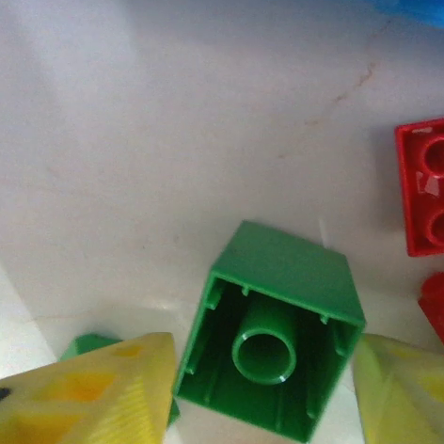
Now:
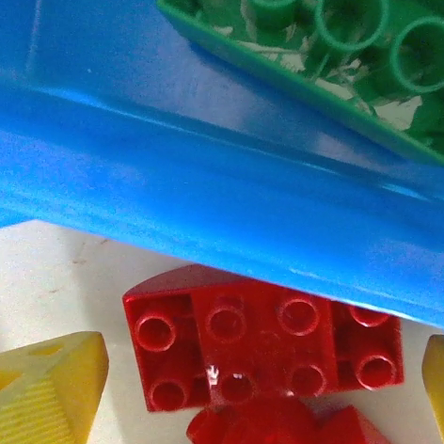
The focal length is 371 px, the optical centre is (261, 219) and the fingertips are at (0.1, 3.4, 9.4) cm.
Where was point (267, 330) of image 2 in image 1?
out of view
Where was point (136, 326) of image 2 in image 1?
[422, 151]
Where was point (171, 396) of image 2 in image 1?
out of view
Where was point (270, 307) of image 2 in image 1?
out of view
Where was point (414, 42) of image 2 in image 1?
out of view
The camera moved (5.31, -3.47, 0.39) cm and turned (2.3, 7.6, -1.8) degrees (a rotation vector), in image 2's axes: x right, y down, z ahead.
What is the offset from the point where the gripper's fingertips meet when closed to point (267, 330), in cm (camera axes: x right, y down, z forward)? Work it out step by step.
Same point in image 1: out of view, so can't triangulate
Depth ~ 8.5 cm
Right of the camera = (x - centre x) * depth / focal length = (267 - 261) * 8.5 / 371 = 0.1 cm
Down from the camera = (y - centre y) * depth / focal length = (330 - 219) * 8.5 / 371 = 2.5 cm
Offset = (right, down, depth) - fingertips = (0.1, 2.5, 8.5) - (0.1, 3.4, 9.4) = (0.0, -0.9, -0.9) cm
If I closed now, would that point be between the fingertips? maybe
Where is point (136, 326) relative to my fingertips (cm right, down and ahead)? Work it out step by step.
Same point in image 1: (422, 151)
Lens distortion: small
Corrected for the turn = (422, 151) rotated by (-2.3, -7.6, 1.8) degrees = (367, 173)
Disparity in x = 367 - 136 = 231 px
Pixels from centre = 367 - 261 = 106 px
Depth = (focal length * move right - pixels from centre * move ahead) / disparity = (371 * 5.31 - 106 * 0.39) / 231 = (1970.01 - 41.34) / 231 = 1928.67 / 231 = 8.3 cm
Right of the camera = (x - centre x) * depth / focal length = (136 - 261) * 8.3 / 371 = -2.8 cm
Down from the camera = (y - centre y) * depth / focal length = (326 - 219) * 8.3 / 371 = 2.4 cm
Offset = (right, down, depth) - fingertips = (-2.8, 2.4, 8.3) - (0.1, 3.4, 9.4) = (-2.9, -1.0, -1.1) cm
If I closed now, would that point be between the fingertips? maybe
